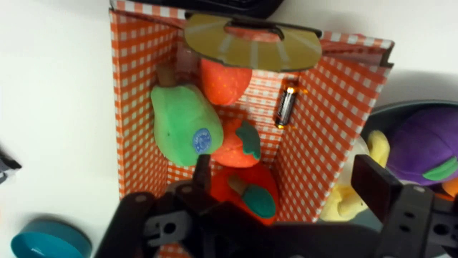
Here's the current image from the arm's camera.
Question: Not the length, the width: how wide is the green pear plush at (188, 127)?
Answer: 2.3 in

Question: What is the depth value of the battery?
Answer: 10.4 in

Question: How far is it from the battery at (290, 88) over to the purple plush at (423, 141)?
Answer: 5.2 in

